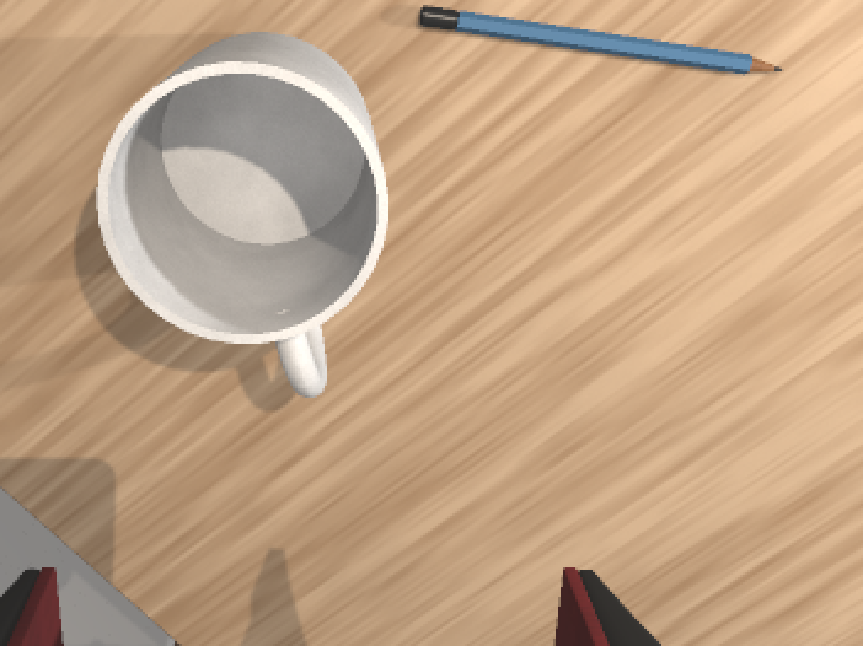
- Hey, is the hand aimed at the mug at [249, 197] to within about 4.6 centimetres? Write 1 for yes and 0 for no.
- 1
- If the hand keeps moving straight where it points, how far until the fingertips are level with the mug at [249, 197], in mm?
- 230 millimetres forward.
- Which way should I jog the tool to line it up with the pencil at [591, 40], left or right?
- Right, no doubt.
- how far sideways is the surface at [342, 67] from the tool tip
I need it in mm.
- Something like 11 millimetres to the right.
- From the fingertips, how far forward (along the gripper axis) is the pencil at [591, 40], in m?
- About 0.23 metres, forward only.
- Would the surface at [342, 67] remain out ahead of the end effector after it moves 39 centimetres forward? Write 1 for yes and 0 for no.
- 0
